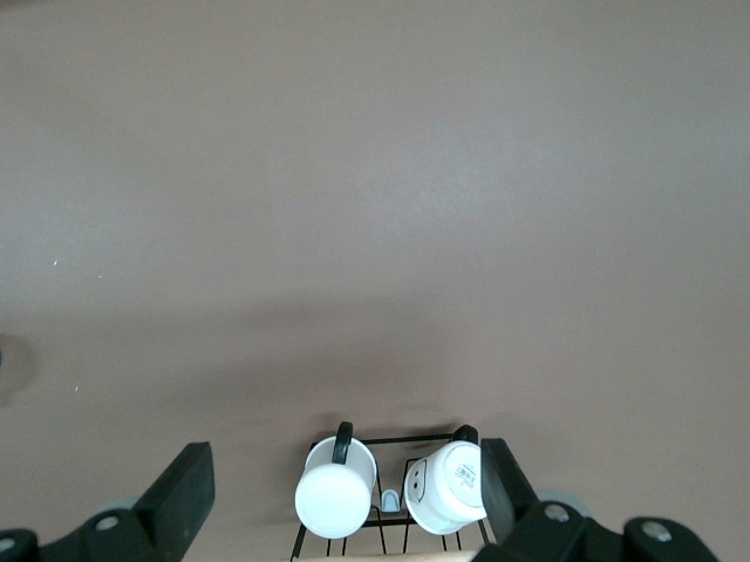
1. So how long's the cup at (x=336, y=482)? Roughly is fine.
That's around 5 inches.
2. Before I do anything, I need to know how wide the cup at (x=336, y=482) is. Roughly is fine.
Around 3 inches, I'd say.
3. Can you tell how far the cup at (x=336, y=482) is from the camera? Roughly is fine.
Depth: 20 inches.
